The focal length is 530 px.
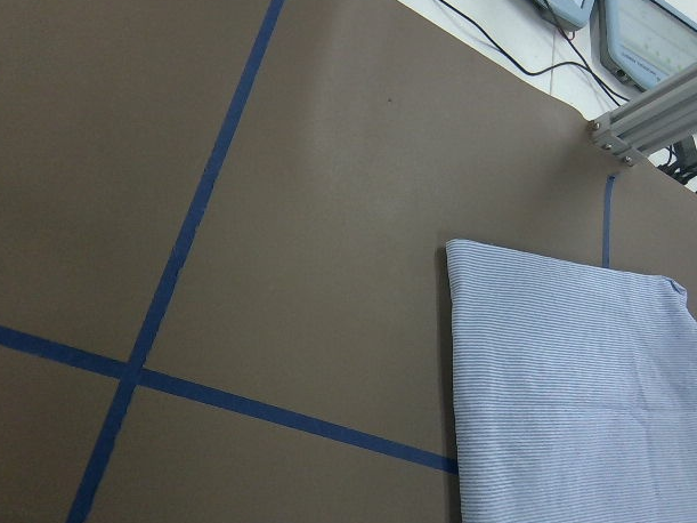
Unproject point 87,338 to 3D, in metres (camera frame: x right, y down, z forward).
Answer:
(-0.150, 0.044, 0.305)

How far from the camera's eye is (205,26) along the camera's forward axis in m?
0.402

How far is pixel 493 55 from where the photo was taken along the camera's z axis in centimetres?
72.6

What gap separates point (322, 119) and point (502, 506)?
0.326 meters

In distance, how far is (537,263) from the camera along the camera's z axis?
49.4cm

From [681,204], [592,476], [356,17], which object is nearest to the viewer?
[592,476]

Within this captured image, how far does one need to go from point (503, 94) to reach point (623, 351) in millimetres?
282

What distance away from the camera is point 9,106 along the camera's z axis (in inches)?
12.64

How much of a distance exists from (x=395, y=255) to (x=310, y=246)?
0.240 feet

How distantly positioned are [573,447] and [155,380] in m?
0.341

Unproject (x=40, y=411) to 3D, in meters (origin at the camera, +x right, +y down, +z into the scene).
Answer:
(-0.165, 0.081, 0.285)

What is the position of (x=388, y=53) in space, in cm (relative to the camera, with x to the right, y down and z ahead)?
(3.6, -19.0, 48.4)

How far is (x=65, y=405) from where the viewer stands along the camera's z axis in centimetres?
29.1

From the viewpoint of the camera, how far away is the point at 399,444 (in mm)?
378

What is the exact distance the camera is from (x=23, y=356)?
0.289 m

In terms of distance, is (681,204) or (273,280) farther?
(681,204)

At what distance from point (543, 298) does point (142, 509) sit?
0.364 meters

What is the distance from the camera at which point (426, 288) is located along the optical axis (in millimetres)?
429

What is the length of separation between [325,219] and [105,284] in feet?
0.524

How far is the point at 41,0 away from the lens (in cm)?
34.9

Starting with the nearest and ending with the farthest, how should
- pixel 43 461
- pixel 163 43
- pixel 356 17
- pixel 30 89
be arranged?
1. pixel 43 461
2. pixel 30 89
3. pixel 163 43
4. pixel 356 17

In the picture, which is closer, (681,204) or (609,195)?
(609,195)

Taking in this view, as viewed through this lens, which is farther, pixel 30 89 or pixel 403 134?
pixel 403 134
